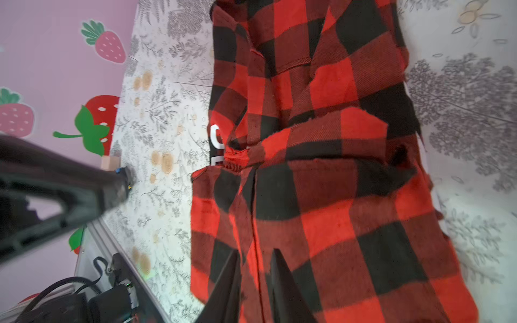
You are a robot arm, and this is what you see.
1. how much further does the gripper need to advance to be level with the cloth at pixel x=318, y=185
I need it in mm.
43 mm
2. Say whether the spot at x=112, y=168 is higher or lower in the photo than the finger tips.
higher
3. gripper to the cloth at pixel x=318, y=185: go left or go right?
right
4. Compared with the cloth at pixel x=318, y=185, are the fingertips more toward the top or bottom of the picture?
bottom
